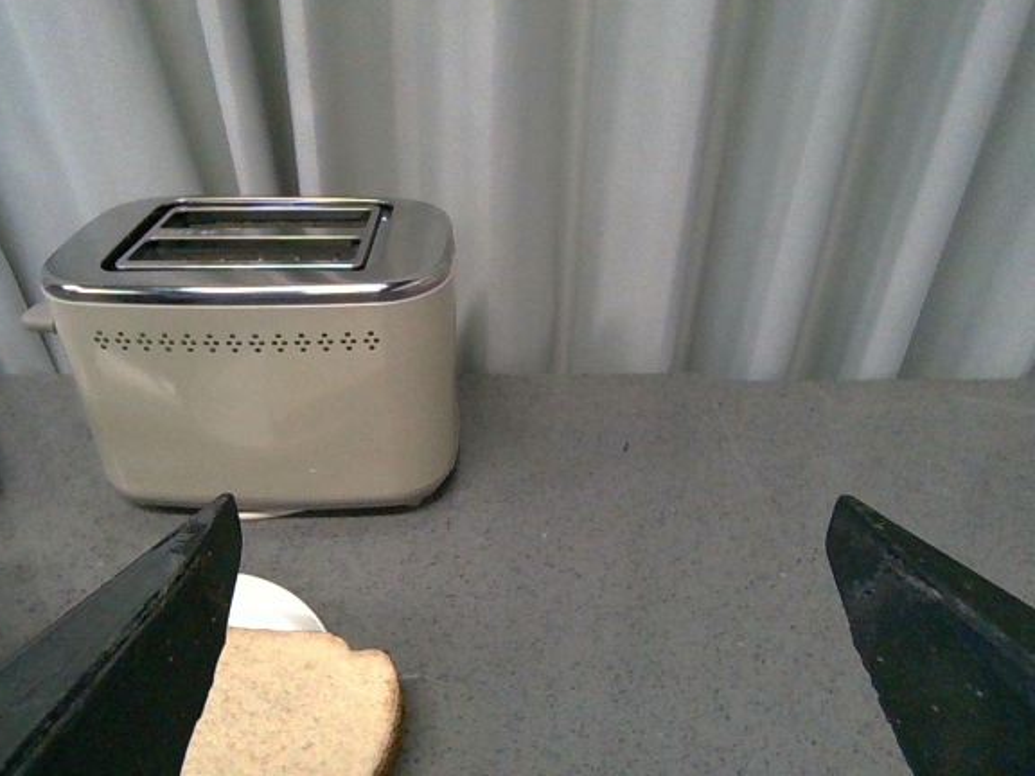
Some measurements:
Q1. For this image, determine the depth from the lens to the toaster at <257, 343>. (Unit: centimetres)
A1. 41.9 centimetres.

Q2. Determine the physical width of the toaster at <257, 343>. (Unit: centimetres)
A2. 23.6 centimetres.

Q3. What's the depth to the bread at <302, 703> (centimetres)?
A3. 34.9 centimetres.

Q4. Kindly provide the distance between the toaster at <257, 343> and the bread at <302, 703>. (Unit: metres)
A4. 0.195 metres.

